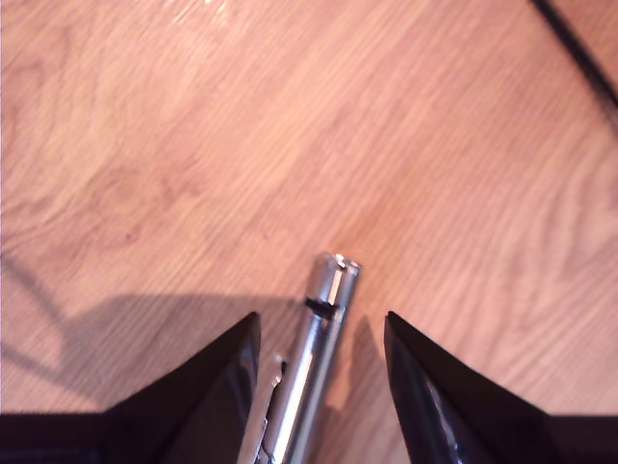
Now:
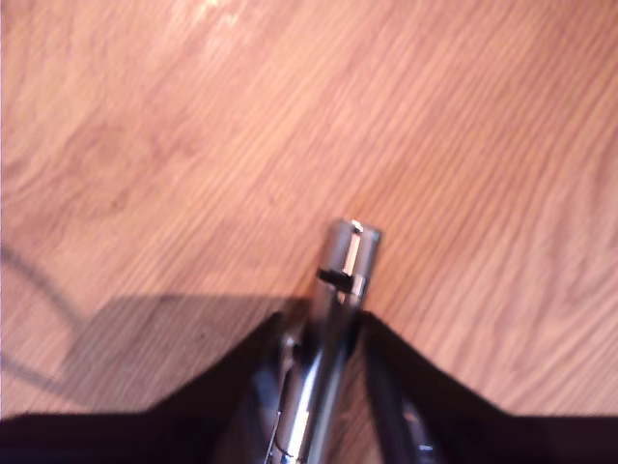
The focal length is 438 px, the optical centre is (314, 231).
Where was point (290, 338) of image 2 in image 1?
[278, 355]
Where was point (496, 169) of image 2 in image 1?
[461, 212]
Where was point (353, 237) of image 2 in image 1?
[336, 272]
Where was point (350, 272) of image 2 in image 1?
[332, 301]
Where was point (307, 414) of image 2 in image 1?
[292, 422]
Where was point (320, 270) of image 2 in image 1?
[306, 297]
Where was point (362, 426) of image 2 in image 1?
[339, 434]
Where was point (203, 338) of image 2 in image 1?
hidden
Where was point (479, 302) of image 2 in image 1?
[443, 326]
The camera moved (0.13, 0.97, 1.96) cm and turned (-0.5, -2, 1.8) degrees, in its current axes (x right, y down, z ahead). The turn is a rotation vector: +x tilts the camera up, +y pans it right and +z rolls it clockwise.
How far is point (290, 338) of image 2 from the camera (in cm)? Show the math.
Same point in image 1: (278, 355)
Lens distortion: small
With the camera's turn undone = (278, 355) rotated by (0.5, 2, -1.8) degrees = (297, 351)
Parallax in y = 351 - 338 = 13 px
Pixels from centre = 351 - 231 = 120 px
Depth = (focal length * move down - pixels from centre * move ahead) / parallax = (438 * 0.97 - 120 * 1.96) / 13 = (424.86 - 235.2) / 13 = 189.66 / 13 = 14.6 cm
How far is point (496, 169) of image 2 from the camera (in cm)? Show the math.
Same point in image 1: (461, 212)
Lens distortion: small
With the camera's turn undone = (461, 212) rotated by (0.5, 2, -1.8) degrees = (478, 203)
Parallax in y = 203 - 169 = 34 px
Pixels from centre = 203 - 231 = -28 px
Depth = (focal length * move down - pixels from centre * move ahead) / parallax = (438 * 0.97 - (-28) * 1.96) / 34 = (424.86 - (-54.88)) / 34 = 479.74 / 34 = 14.1 cm
